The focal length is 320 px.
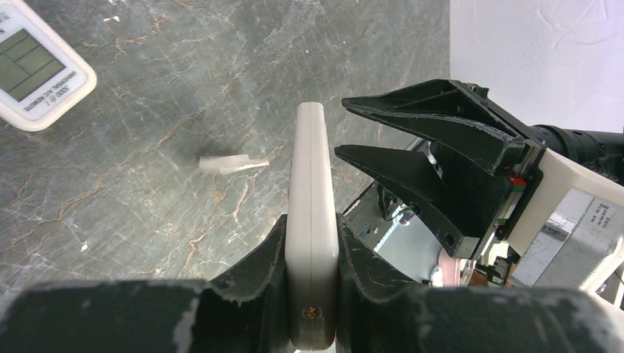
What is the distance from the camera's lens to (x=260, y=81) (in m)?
0.302

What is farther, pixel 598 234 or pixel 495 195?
pixel 495 195

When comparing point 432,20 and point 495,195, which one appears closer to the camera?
point 495,195

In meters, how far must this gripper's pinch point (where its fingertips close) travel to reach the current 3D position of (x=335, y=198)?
0.288

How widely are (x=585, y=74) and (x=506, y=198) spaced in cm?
62.3

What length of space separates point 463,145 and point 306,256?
13.1 centimetres

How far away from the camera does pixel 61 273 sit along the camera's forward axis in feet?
0.669

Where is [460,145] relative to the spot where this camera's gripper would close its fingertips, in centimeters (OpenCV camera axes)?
(8.4, -3.7, 3.1)

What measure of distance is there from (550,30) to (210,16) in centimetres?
64.8

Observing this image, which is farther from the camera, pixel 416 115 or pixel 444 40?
pixel 444 40

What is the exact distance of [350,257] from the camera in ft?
0.295

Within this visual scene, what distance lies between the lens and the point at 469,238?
19.0 cm

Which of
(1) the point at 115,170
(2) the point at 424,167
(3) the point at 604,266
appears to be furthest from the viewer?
(2) the point at 424,167

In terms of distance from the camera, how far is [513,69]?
2.177 ft

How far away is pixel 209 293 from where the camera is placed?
3.4 cm

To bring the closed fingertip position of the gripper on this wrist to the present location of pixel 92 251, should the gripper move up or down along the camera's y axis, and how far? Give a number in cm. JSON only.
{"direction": "down", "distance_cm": 3.2}

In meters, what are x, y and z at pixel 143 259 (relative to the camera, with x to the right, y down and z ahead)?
(-0.134, 0.064, 0.245)

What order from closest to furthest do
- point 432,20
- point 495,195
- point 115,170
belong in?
point 495,195 → point 115,170 → point 432,20

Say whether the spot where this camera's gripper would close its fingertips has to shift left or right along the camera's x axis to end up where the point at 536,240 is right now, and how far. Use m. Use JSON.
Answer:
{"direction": "right", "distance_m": 0.095}

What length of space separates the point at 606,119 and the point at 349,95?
55.6 cm

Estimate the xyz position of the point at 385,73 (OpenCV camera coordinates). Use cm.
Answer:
(10.5, -15.9, 48.5)

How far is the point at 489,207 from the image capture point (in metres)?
0.185

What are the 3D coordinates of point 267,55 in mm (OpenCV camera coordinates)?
(-47, -117, 303)

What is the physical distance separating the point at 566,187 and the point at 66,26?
0.924 ft

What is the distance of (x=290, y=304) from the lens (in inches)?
1.67

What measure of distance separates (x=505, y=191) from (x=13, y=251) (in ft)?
0.927

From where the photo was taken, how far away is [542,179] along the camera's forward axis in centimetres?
16.4
